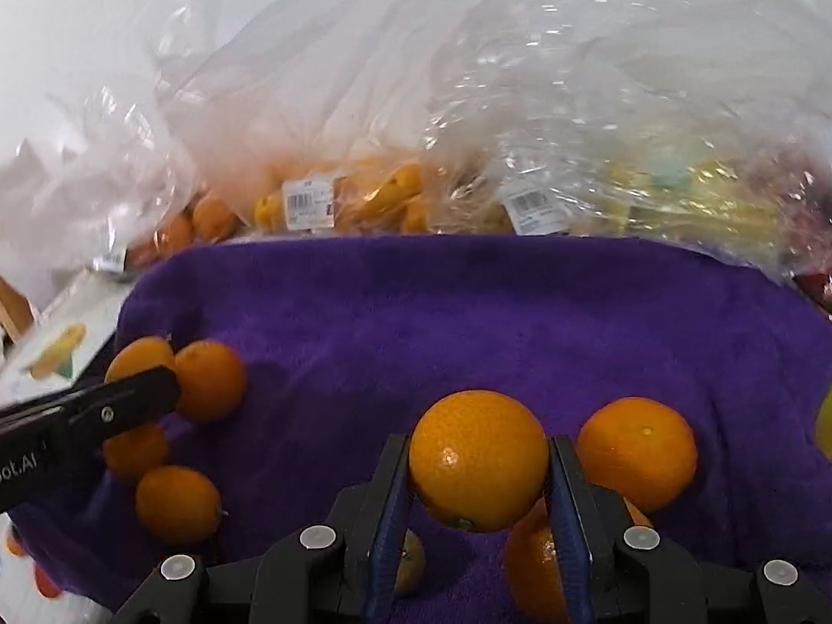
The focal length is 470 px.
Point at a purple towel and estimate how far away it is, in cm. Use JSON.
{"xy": [354, 335], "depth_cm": 23.6}
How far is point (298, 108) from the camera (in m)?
0.238
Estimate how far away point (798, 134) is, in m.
0.152
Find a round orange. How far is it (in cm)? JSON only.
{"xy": [477, 456], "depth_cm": 10.0}
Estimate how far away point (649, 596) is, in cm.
6.1
